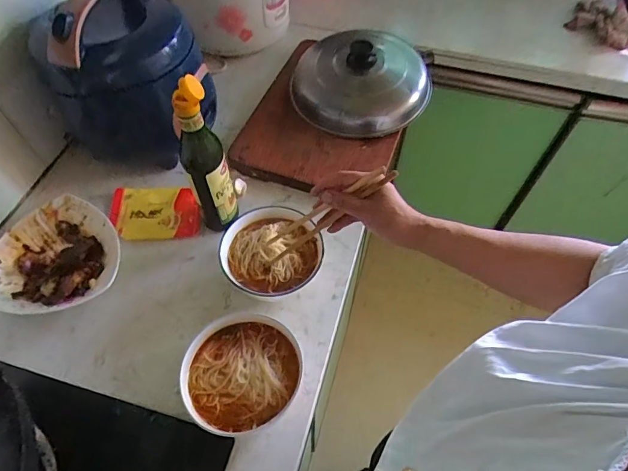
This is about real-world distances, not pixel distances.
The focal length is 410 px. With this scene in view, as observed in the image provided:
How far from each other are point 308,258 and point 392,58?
465mm

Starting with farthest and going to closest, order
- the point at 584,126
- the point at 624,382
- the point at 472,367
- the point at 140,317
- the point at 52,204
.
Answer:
the point at 584,126 → the point at 52,204 → the point at 140,317 → the point at 472,367 → the point at 624,382

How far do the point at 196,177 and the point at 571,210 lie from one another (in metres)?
1.14

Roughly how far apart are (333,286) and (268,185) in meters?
0.23

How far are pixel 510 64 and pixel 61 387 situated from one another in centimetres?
106.7

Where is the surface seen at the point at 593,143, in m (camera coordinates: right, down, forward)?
(0.719, -0.237, 1.059)

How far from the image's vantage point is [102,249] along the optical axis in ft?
2.11

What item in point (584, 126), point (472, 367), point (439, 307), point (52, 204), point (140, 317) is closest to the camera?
point (472, 367)

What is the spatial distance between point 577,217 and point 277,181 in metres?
1.01

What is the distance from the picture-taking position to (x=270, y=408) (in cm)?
49.8

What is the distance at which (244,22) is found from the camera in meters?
0.88

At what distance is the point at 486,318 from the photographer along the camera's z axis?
1.53 meters

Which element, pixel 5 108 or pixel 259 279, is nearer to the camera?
pixel 259 279

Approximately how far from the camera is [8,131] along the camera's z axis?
0.68 metres

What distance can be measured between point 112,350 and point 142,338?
0.04 m

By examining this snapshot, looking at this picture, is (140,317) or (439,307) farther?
(439,307)

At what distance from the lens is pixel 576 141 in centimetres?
106.3

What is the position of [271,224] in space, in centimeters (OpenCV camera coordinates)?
(-6.3, -1.7, 61.7)

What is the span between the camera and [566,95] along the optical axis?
1012mm

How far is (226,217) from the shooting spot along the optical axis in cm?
65.3

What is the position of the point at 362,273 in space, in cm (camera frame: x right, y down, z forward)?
(17.3, 13.3, 146.5)

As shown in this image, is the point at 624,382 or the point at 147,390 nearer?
the point at 624,382

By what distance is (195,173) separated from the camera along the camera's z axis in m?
0.57
